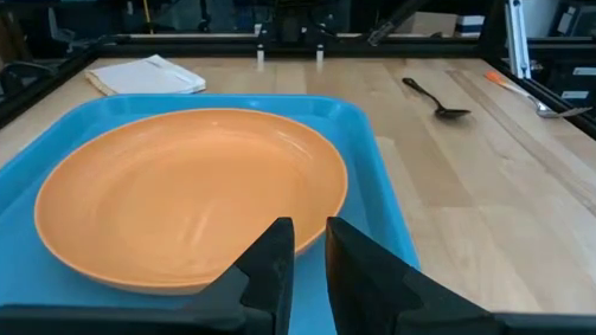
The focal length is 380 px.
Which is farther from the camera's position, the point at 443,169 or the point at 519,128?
the point at 519,128

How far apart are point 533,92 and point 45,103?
2.348 feet

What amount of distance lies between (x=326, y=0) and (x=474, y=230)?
1.806ft

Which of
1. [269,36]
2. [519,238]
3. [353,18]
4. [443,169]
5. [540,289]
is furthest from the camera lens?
[353,18]

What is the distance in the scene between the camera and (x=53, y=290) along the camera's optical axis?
0.253m

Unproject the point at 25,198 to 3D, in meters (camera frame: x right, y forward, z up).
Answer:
(-0.253, 0.336, -0.028)

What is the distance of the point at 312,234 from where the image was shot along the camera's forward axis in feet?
0.911

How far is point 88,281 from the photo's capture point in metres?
0.262

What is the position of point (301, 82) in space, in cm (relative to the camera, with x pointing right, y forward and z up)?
(0.4, 61.0, 13.5)

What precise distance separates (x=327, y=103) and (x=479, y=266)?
0.269 m

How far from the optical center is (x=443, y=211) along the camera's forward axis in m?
0.346

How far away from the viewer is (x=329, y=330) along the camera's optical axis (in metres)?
0.239

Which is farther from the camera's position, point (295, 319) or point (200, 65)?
point (200, 65)

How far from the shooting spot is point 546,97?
0.568m

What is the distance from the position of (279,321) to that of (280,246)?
21 mm

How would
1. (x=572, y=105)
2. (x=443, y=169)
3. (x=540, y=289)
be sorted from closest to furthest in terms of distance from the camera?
(x=540, y=289)
(x=443, y=169)
(x=572, y=105)

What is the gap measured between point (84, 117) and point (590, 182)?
21.78 inches

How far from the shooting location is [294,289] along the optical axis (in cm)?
26.6

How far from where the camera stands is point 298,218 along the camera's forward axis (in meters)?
0.323

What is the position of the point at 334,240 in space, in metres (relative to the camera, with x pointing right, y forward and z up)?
(0.008, 0.090, -0.017)

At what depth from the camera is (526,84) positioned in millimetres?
614

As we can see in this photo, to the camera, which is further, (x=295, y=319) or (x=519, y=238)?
(x=519, y=238)

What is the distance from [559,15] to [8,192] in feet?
11.149
